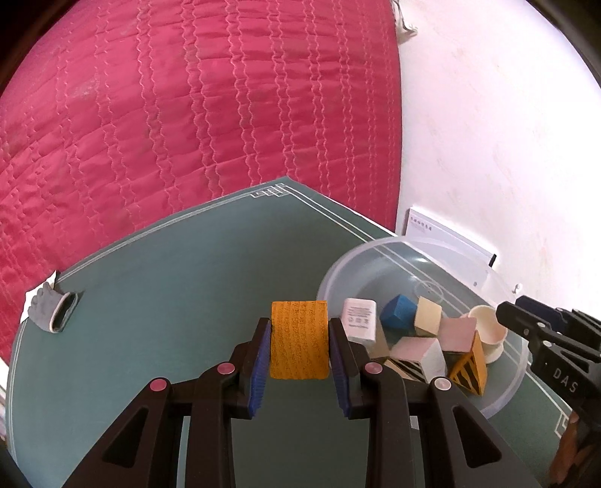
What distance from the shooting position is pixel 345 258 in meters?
0.239

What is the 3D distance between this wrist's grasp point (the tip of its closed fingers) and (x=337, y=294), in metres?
0.091

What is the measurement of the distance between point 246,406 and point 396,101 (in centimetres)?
88.9

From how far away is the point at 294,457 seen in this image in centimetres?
12.6

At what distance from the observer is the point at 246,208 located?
0.429 m

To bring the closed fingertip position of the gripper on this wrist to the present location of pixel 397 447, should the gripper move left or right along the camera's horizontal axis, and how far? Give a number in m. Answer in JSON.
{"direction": "right", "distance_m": 0.024}

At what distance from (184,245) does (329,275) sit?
26.0 centimetres

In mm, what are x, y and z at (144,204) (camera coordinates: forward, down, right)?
(404, -129, -341)

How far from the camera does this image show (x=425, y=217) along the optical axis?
31.48 inches

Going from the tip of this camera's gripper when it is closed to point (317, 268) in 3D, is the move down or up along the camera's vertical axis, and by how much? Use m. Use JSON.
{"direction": "up", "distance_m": 0.029}

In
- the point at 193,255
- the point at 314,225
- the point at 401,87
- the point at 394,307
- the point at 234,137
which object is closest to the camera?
the point at 394,307

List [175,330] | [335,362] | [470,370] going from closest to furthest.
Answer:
[335,362]
[470,370]
[175,330]

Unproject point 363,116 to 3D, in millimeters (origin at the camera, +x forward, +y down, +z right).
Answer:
(580, -446, 187)

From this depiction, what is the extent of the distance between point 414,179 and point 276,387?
871 millimetres

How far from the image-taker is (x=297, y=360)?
0.106 meters

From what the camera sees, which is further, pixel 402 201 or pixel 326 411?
pixel 402 201

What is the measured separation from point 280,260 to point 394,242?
14.8 centimetres

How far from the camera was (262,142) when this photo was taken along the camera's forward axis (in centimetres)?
48.8

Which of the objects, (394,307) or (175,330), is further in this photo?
(175,330)

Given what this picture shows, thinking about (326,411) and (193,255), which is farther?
(193,255)

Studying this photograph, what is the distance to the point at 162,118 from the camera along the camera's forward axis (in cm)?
33.7

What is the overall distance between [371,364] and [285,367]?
4.7 centimetres

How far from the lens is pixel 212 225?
0.392m

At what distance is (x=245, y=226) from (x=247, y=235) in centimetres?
2.8

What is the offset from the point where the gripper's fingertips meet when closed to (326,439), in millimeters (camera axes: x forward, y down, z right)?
(6, 97, 19)

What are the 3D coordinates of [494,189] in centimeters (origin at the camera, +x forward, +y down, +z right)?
(51.9, -23.8, 61.1)

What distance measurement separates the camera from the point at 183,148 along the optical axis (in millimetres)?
398
